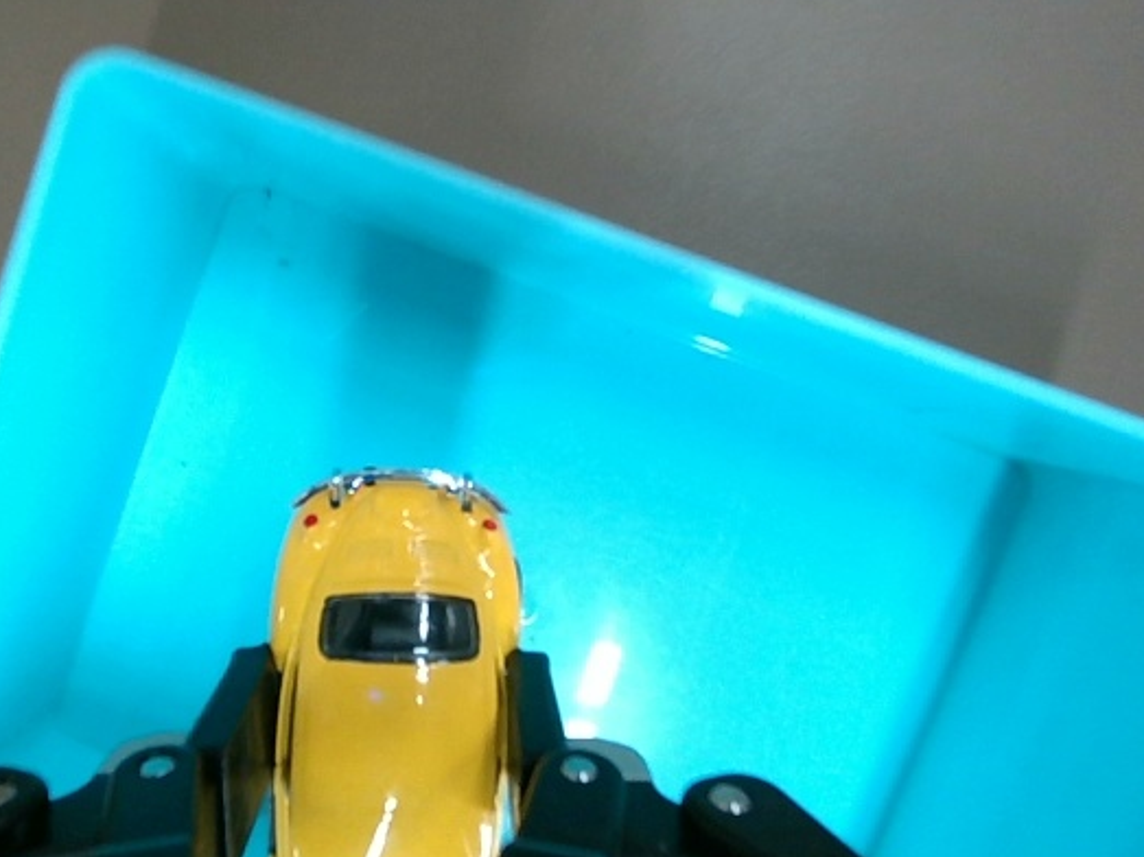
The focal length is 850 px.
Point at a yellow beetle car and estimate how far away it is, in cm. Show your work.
Position in the image: (394, 608)
Endpoints: (280, 689), (503, 696)
Apparent span = √((503 - 280)² + (696 - 689)²) = 223 px
Real span ≈ 3.7 cm
Depth = focal length · real span / apparent span = 850 · 3.7 / 223 = 14.1 cm
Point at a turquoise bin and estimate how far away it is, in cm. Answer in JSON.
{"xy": [843, 547], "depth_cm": 29.2}
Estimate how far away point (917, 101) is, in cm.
28.3
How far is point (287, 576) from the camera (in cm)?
14.9
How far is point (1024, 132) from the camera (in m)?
0.282
